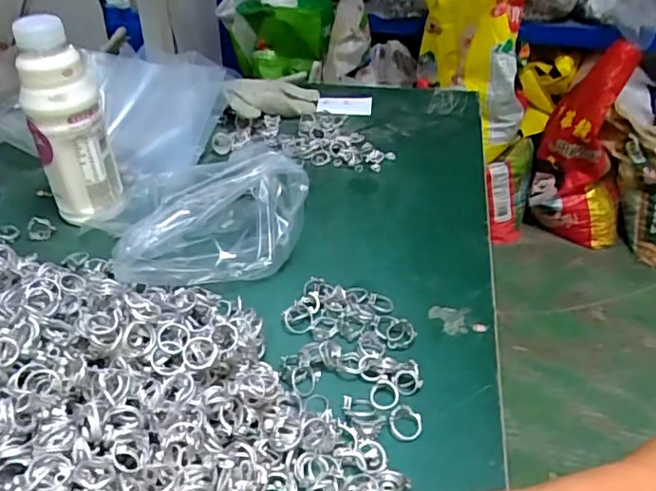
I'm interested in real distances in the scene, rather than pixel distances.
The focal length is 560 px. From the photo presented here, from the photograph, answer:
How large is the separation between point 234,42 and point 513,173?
962mm

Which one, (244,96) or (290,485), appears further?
(244,96)

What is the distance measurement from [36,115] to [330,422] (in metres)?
0.37

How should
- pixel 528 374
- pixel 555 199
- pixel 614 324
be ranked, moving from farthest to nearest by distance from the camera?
pixel 555 199, pixel 614 324, pixel 528 374

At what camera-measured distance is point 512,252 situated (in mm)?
1759

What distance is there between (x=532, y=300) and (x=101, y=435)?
1474 millimetres

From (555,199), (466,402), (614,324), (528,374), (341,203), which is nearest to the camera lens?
(466,402)

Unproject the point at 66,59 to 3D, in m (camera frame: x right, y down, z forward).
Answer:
(-0.227, -0.162, 0.481)

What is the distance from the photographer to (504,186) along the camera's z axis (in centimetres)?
172.4

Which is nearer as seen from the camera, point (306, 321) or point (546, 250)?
point (306, 321)

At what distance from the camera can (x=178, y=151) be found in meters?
0.67

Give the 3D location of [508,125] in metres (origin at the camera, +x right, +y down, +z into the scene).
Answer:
(0.510, -0.340, 1.614)

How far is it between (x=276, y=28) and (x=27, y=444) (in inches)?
63.44

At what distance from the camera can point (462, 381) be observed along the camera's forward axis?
413 mm

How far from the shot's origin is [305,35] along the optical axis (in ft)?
5.82

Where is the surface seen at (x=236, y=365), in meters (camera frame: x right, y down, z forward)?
(-0.062, 0.081, 0.379)

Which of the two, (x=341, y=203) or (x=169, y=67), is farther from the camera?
(x=169, y=67)

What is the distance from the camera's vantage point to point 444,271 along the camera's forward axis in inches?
20.31

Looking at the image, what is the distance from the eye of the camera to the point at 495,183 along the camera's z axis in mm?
1703

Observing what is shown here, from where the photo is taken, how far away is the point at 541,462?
1.17m

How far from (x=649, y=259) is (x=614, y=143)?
1.178 ft

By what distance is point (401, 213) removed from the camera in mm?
586

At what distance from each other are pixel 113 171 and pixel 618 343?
136.0 cm
